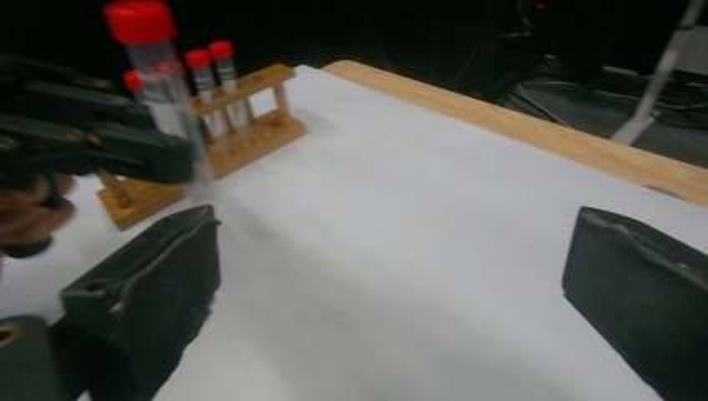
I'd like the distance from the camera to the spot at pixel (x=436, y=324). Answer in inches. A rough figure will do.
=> 10 inches
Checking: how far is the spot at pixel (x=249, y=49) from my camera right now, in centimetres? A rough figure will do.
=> 129 centimetres
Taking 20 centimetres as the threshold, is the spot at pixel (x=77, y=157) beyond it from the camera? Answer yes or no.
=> No
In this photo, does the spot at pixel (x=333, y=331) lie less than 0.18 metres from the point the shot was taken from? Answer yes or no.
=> No
